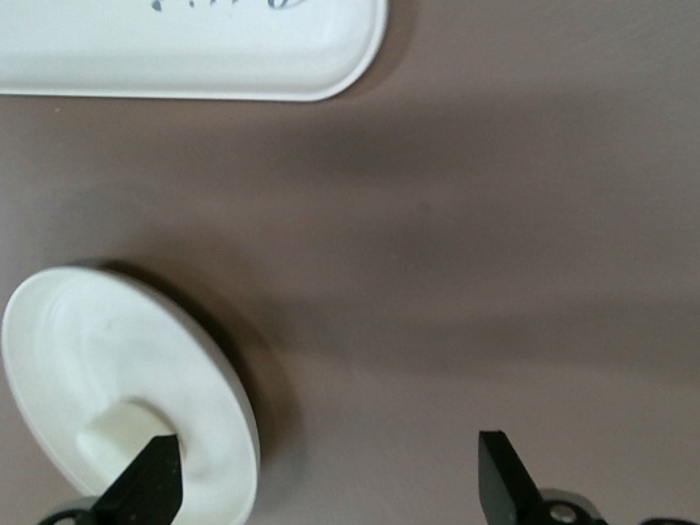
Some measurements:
(1) At which pixel can you see a plate, and how far away, in centimetres?
Solution: (x=75, y=348), 32 centimetres
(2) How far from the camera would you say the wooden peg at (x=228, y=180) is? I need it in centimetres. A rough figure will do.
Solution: No wooden peg visible
(3) For this image, is the tray at (x=166, y=21) less than 10 centimetres away from the camera? True or false?
Solution: False
